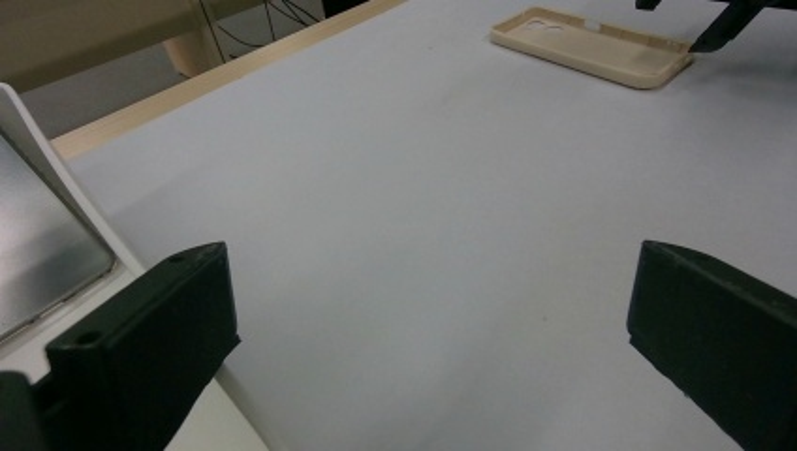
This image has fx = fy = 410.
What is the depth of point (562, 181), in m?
0.264
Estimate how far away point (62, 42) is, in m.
1.274
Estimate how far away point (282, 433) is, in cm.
16.7
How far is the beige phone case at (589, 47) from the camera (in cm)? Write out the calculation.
True span ≈ 17.6 cm
Opposite edges: (496, 25), (681, 70)
Span in the image = √((681 − 496)² + (70 − 25)²) = 190 px
Depth = focal length × true span / span in the image = 410 × 17.6 / 190 = 38.0 cm
